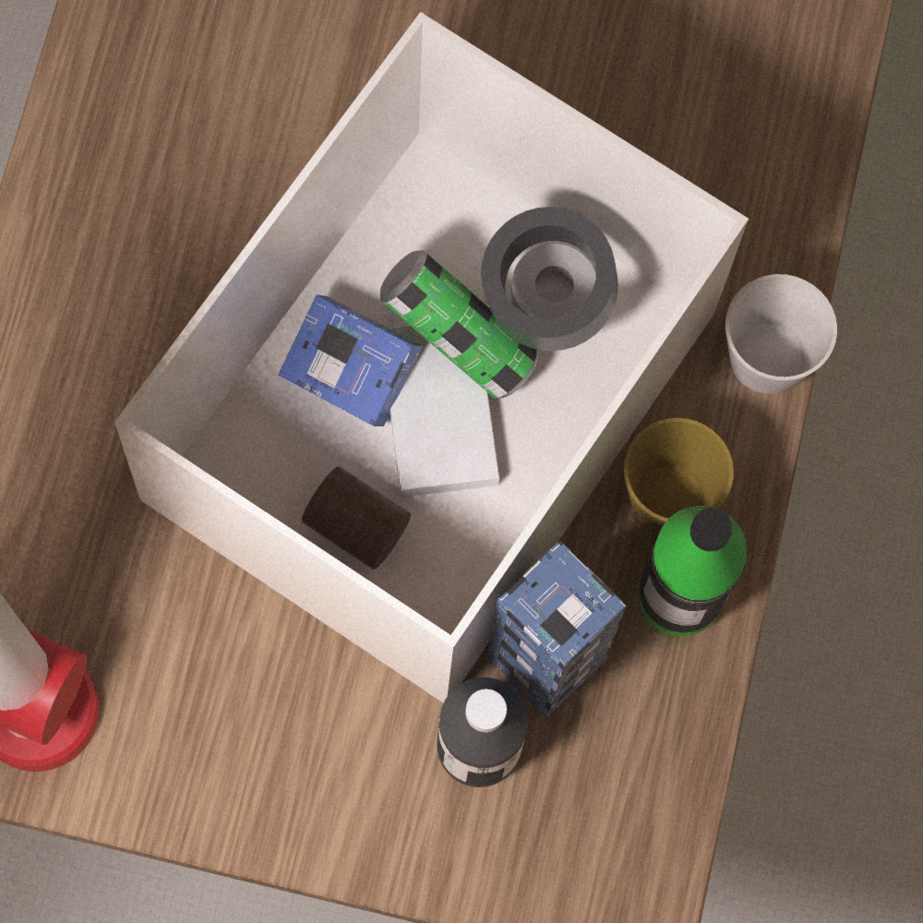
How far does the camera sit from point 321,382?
7.139 ft

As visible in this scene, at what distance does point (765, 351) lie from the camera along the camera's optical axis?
2.230 m

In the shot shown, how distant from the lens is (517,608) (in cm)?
196.0

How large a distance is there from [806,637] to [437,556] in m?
0.948

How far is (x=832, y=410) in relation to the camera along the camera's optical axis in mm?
3096

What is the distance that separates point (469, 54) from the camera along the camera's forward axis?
2.066 meters

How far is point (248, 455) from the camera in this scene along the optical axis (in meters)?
2.193

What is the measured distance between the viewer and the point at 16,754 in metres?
2.088

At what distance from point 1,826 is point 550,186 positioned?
1125 millimetres

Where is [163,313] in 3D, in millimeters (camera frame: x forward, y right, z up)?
(2228, -247, 123)

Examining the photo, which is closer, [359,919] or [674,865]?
[674,865]

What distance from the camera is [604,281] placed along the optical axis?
211.1 centimetres

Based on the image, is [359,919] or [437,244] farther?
[359,919]

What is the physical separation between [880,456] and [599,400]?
94.3cm

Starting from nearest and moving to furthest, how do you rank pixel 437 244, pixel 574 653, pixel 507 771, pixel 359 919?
pixel 574 653
pixel 507 771
pixel 437 244
pixel 359 919

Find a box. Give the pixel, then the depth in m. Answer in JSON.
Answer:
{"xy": [350, 360], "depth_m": 2.169}

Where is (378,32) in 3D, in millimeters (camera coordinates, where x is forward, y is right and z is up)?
(2304, -71, 368)

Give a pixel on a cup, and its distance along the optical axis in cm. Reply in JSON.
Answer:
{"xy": [778, 332], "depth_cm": 223.5}

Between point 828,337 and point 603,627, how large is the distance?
36.1 centimetres
